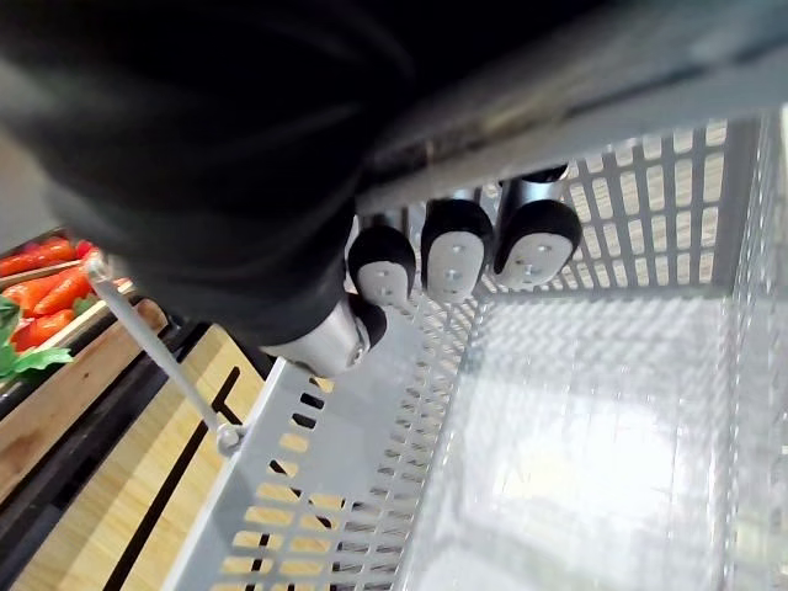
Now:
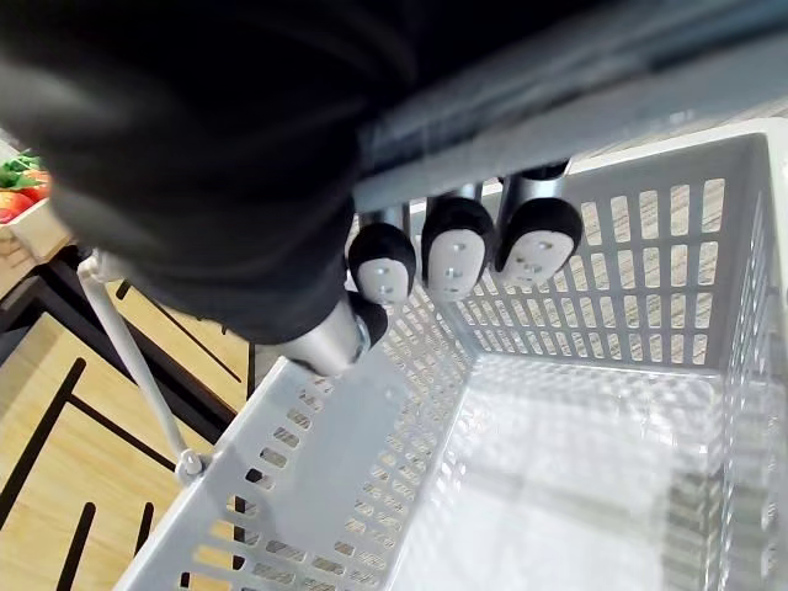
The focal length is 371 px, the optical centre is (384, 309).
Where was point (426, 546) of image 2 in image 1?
out of view
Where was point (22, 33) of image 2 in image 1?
on the gripper
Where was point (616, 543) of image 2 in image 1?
out of view
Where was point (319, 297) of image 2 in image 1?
on the gripper
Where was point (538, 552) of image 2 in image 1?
out of view
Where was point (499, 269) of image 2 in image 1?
on the gripper
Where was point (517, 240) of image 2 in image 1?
on the gripper
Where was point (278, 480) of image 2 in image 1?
out of view
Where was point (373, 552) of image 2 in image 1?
out of view
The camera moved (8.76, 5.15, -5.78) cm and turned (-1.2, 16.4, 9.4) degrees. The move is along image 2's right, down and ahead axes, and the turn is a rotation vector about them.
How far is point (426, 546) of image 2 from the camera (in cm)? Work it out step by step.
In image 1: out of view, so can't triangulate
Estimated depth ~ 31.4 cm
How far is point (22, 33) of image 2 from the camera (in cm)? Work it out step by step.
In image 1: it moves with the camera, so can't triangulate
Estimated depth ~ 3.8 cm
